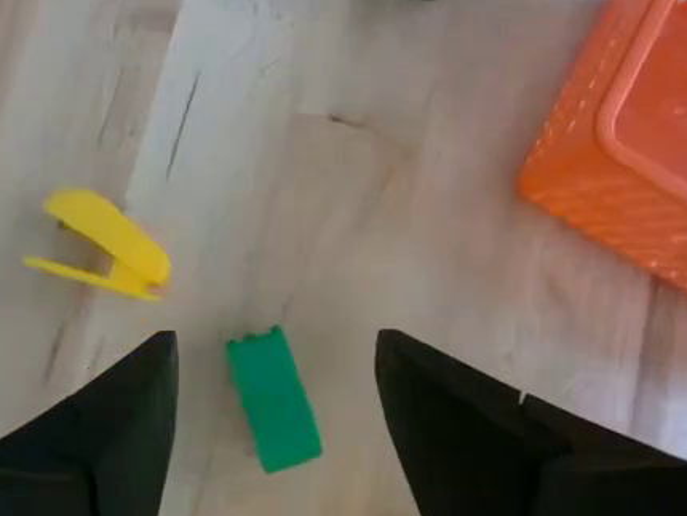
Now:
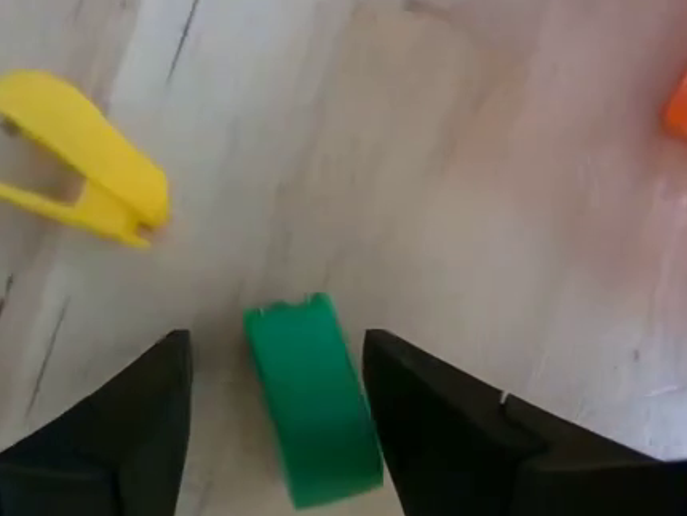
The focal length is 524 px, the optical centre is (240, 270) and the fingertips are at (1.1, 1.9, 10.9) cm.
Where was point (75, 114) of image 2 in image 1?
[107, 216]
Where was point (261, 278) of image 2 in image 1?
[237, 317]
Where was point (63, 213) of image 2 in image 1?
[99, 281]
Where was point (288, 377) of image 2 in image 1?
[256, 385]
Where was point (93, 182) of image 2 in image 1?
[119, 260]
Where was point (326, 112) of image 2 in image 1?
[276, 199]
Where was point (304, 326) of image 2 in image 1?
[266, 350]
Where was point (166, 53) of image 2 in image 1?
[163, 164]
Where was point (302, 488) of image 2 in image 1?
[269, 459]
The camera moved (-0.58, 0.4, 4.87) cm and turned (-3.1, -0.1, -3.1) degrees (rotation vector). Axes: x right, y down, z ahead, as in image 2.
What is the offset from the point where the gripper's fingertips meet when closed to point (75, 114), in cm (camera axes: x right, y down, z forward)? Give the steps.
In image 1: (107, 216)
Lens distortion: small
Without the rotation = (107, 216) rotated by (3.1, 0.1, 3.1) degrees = (111, 180)
Shift in y = 180 - 114 = 66 px
Pixels from centre = 180 - 270 = -90 px
Depth = (focal length * move down - pixels from centre * move ahead) / shift = (524 * 0.4 - (-90) * 4.87) / 66 = (209.6 - (-438.3)) / 66 = 647.9 / 66 = 9.8 cm
Right of the camera = (x - centre x) * depth / focal length = (75 - 240) * 9.8 / 524 = -3.1 cm
Down from the camera = (y - centre y) * depth / focal length = (114 - 270) * 9.8 / 524 = -2.9 cm
Offset = (right, down, depth) - fingertips = (-3.1, -2.9, 9.8) - (1.1, 1.9, 10.9) = (-4.2, -4.8, -1.1) cm
Between the fingers? no
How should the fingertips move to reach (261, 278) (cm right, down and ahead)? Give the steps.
In image 1: (237, 317)
Lens distortion: small
Without the rotation = (237, 317) rotated by (3.1, 0.1, 3.1) degrees = (236, 288)
Shift in x = 236 - 261 = -25 px
Pixels from centre = 236 - 240 = -4 px
Depth = (focal length * move right - pixels from centre * move ahead) / shift = (524 * (-0.58) - (-4) * 4.87) / (-25) = (-303.92 - (-19.48)) / (-25) = -284.44 / (-25) = 11.4 cm
Right of the camera = (x - centre x) * depth / focal length = (261 - 240) * 11.4 / 524 = 0.5 cm
Down from the camera = (y - centre y) * depth / focal length = (278 - 270) * 11.4 / 524 = 0.2 cm
Offset = (right, down, depth) - fingertips = (0.5, 0.2, 11.4) - (1.1, 1.9, 10.9) = (-0.6, -1.7, 0.5) cm
Between the fingers? maybe
